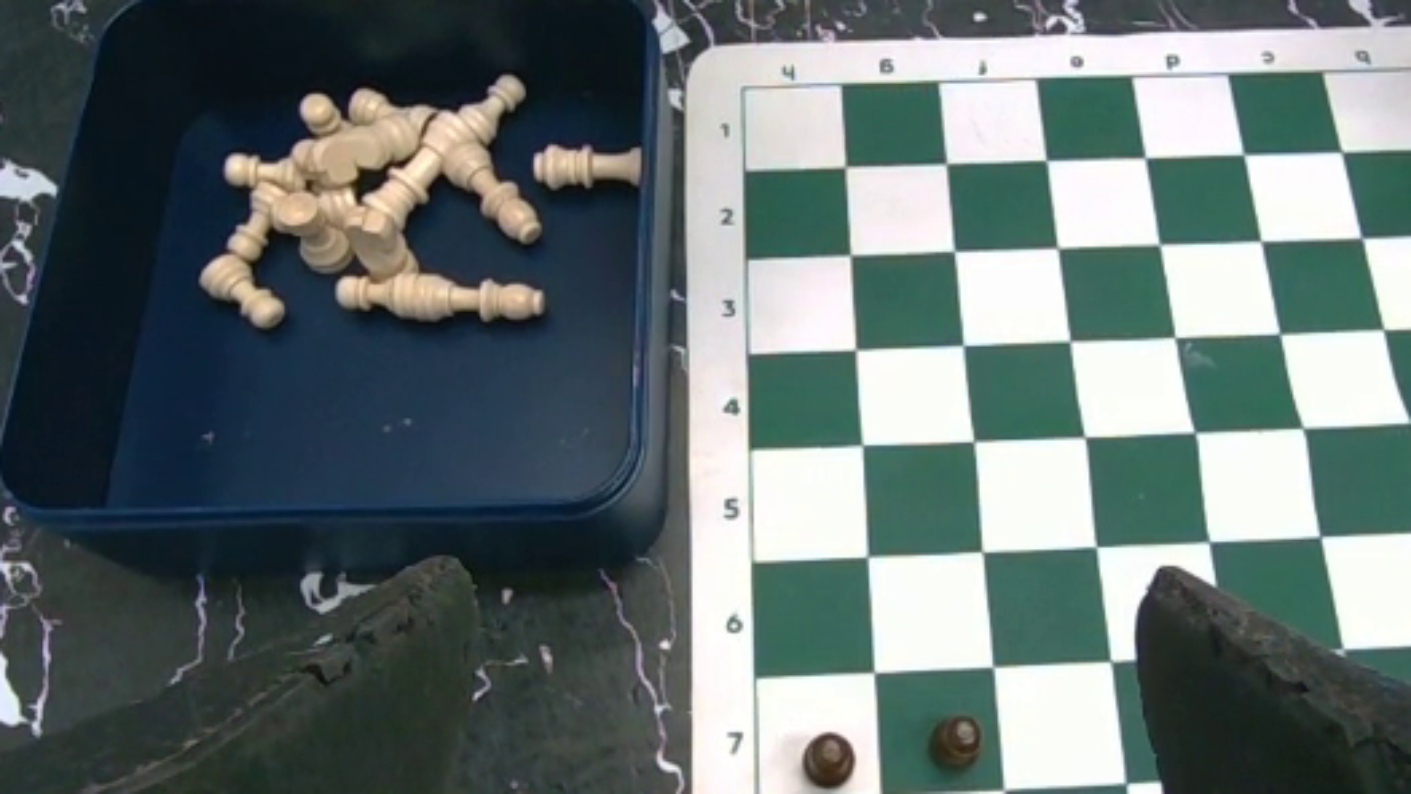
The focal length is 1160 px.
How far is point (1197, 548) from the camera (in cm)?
37.3
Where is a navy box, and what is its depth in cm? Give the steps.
Pixel: (347, 441)
Opposite edges: (38, 280), (666, 280)
Size in the image = 666 - 38 = 628 px
Physical size ~ 19.1 cm
Distance from the camera = focal length * physical size / size in the image = 1160 * 19.1 / 628 = 35.3 cm
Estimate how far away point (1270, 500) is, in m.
0.38
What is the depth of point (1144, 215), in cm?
41.7
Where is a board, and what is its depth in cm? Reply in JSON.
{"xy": [1162, 299], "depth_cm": 40.5}
